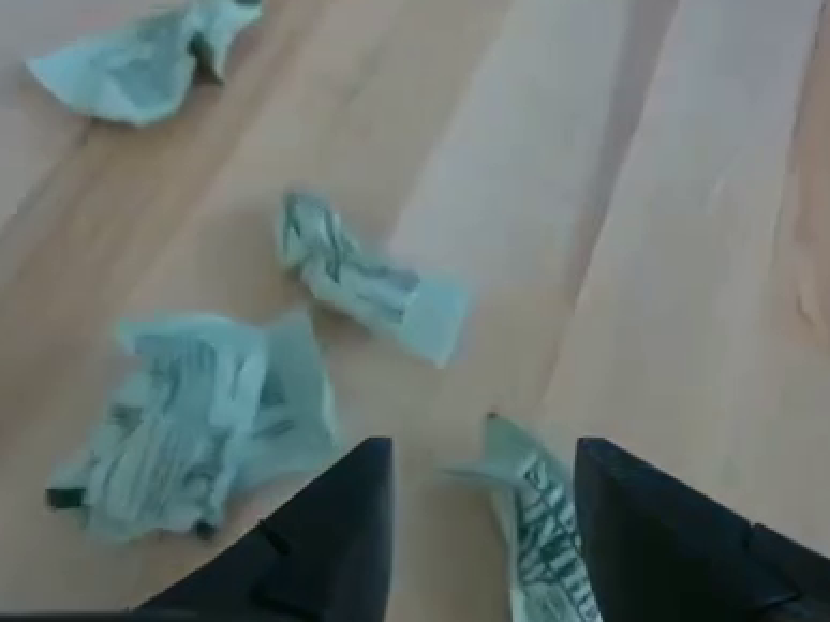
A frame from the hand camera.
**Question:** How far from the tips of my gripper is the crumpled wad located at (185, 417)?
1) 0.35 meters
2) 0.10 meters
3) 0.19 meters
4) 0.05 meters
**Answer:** 4) 0.05 meters

